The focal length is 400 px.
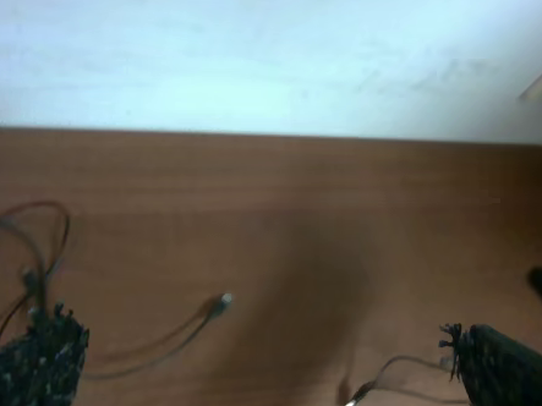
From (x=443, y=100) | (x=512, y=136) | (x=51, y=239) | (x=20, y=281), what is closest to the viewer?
(x=20, y=281)

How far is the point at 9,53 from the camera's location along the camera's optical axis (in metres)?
0.485

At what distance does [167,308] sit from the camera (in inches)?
19.89

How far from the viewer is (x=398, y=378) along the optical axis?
0.528m

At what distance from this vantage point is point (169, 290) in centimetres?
51.8

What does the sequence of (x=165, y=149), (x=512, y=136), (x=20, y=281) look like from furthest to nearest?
(x=512, y=136)
(x=165, y=149)
(x=20, y=281)

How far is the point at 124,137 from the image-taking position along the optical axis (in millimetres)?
622

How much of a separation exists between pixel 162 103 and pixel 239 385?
40.5cm

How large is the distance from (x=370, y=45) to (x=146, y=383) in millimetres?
527

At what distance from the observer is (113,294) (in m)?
0.499

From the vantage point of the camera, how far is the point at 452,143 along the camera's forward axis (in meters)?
0.802

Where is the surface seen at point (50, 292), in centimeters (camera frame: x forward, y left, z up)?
(48.2, 26.5, -10.8)

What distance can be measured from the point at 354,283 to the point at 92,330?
354 mm

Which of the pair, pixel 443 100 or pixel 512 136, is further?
pixel 512 136

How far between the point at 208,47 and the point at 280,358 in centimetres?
41.4

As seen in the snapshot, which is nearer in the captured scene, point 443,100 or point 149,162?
point 149,162

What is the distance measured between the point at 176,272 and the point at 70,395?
0.451 meters

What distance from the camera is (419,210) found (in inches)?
27.12

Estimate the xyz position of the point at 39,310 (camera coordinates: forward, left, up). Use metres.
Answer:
(0.470, 0.271, -0.125)

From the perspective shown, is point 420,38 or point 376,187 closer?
point 420,38

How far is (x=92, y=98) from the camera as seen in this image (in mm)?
566

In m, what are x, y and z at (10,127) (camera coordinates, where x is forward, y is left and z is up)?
(0.583, 0.379, 0.110)

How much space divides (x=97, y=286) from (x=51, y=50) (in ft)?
0.972
